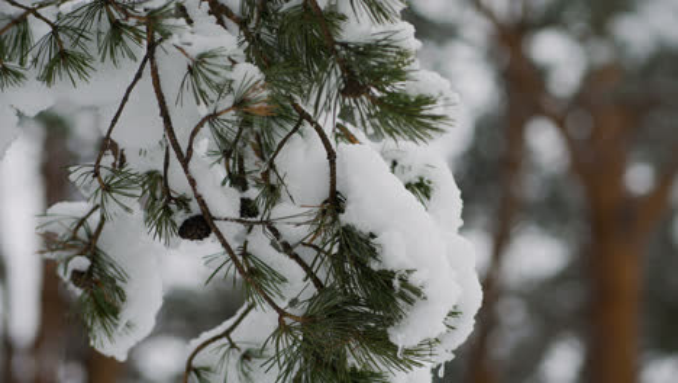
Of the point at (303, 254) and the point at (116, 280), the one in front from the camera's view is the point at (303, 254).
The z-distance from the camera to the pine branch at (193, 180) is 1.2 meters.
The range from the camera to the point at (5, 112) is 1.3 meters.
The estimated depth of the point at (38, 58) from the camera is 1.3 meters.
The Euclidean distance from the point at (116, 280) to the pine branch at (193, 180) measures 0.3 meters.
